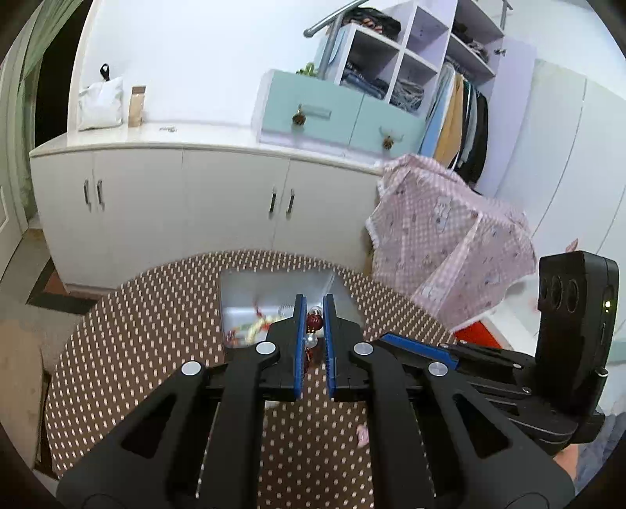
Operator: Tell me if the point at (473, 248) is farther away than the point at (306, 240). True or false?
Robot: false
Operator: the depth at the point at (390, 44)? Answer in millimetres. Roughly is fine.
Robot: 726 millimetres
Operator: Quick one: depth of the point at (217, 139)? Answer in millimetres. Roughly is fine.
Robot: 771 millimetres
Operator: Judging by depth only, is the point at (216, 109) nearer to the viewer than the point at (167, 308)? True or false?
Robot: false
